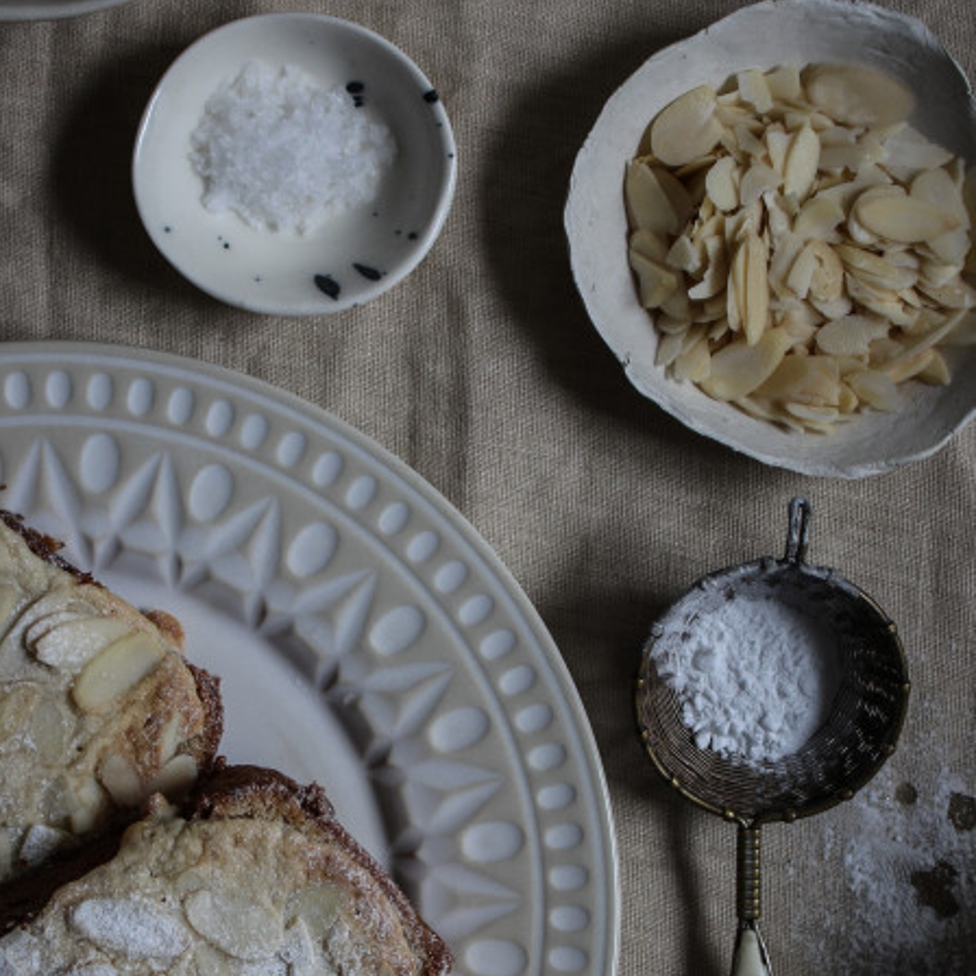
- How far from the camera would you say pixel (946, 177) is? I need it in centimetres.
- approx. 49.3 centimeters
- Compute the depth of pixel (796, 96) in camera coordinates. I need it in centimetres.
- approx. 49.8 centimeters
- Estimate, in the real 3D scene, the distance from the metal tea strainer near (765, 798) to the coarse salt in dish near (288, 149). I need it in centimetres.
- approx. 19.2 centimeters
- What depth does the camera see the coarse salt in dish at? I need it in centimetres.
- approx. 49.7 centimeters
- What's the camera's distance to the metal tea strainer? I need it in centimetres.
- approx. 49.1 centimeters
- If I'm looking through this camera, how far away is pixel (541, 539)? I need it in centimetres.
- approx. 50.7 centimeters
